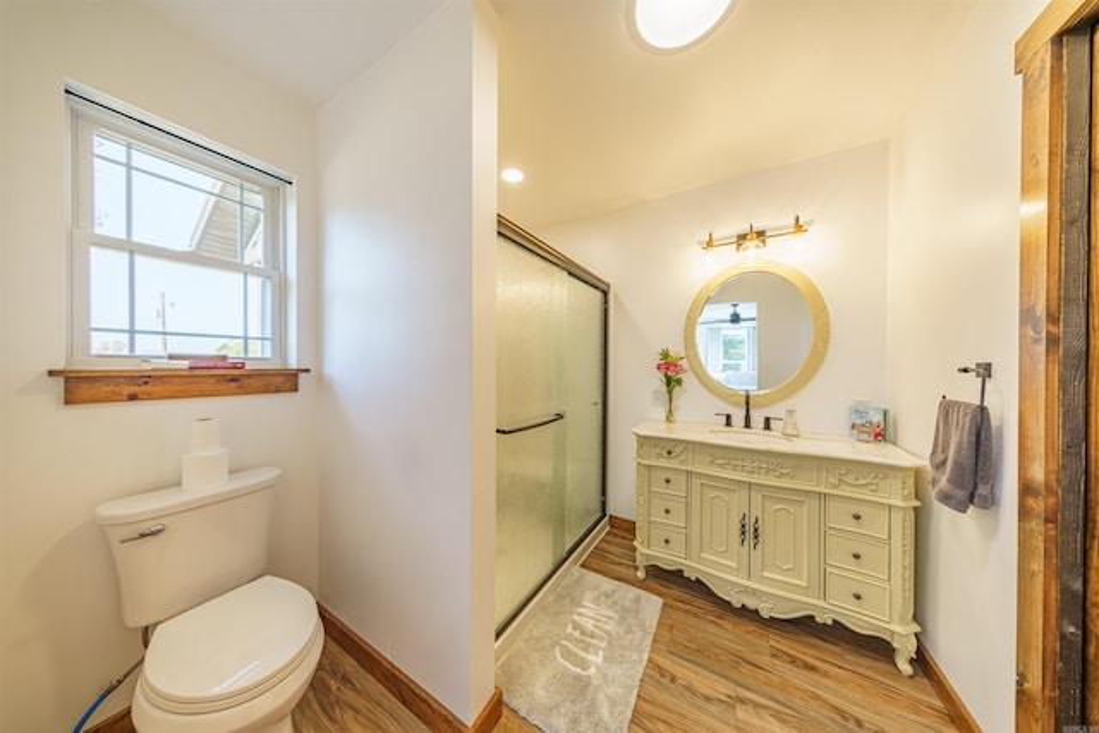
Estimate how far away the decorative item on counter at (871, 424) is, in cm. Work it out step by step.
Endpoints: (868, 402), (868, 441)
True span ≈ 20.1 cm
Apparent span = 441 - 402 = 39 px
Focal length ≈ 340 px
Depth = focal length × true span / apparent span = 340 × 20.1 / 39 = 175.2 cm
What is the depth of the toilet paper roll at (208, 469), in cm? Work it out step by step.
Endpoints: (181, 469), (229, 469)
True span ≈ 16.5 cm
Apparent span = 229 - 181 = 48 px
Depth = focal length × true span / apparent span = 340 × 16.5 / 48 = 116.9 cm
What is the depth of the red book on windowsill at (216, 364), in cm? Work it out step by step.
Endpoints: (187, 363), (245, 363)
True span ≈ 22.6 cm
Apparent span = 245 - 187 = 58 px
Depth = focal length × true span / apparent span = 340 × 22.6 / 58 = 132.5 cm
